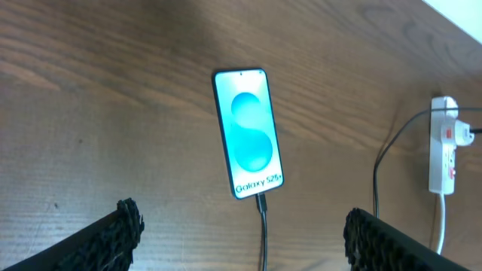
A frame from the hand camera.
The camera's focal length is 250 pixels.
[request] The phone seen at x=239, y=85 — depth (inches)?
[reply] 12.0 inches
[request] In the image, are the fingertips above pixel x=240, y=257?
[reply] yes
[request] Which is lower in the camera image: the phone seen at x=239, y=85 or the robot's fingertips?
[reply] the robot's fingertips
